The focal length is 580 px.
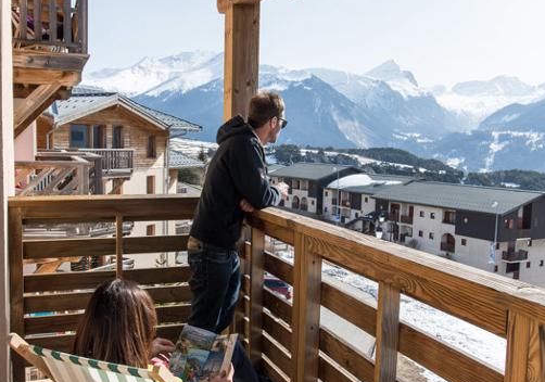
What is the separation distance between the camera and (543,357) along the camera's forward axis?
1.25 metres

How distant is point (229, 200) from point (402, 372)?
3.59 ft

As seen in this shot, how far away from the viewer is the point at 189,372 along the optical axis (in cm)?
183

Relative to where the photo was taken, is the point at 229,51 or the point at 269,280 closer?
the point at 269,280

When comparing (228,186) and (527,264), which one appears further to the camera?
(527,264)

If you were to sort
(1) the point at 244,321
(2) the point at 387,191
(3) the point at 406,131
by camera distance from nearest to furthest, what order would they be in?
(1) the point at 244,321 → (2) the point at 387,191 → (3) the point at 406,131

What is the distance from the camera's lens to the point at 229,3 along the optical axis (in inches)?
142

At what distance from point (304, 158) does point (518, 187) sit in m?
4.83

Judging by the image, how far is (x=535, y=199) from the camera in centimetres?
795

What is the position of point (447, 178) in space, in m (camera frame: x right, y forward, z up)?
(3.66, 12.33, 0.26)

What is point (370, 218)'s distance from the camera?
335 inches

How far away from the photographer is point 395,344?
1.81 meters

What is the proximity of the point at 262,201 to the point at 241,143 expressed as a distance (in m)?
0.26

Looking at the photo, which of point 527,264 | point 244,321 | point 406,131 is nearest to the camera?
point 244,321

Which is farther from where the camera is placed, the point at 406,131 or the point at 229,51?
the point at 406,131

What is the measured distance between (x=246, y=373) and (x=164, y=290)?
1.05m

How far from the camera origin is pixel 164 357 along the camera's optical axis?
1.99m

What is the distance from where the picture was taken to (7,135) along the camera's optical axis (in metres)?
2.49

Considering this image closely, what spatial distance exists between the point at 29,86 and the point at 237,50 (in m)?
4.45

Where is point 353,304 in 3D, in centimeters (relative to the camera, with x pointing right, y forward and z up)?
(29, 210, -41)

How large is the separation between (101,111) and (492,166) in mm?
10554

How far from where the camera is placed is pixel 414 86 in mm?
76953

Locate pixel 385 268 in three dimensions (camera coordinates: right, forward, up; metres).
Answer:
(0.35, 1.83, -0.24)
